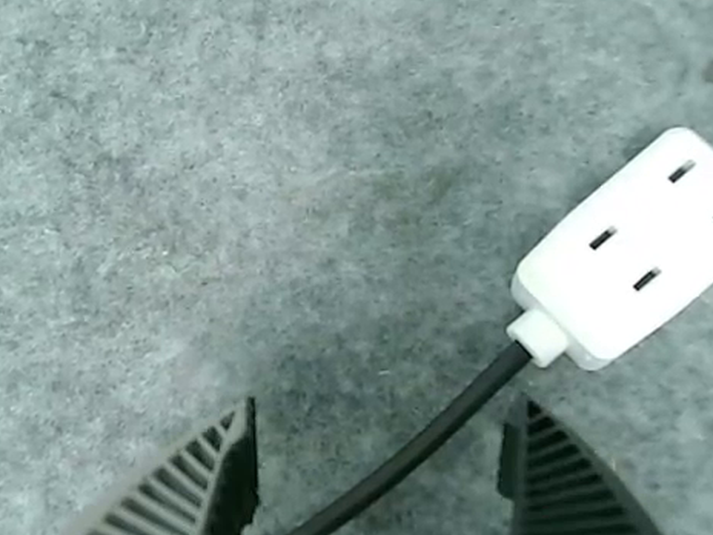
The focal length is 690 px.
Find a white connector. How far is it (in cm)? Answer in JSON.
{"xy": [673, 220], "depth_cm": 14.5}
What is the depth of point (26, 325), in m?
0.186
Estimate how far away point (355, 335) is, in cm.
17.1
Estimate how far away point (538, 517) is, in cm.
9.5
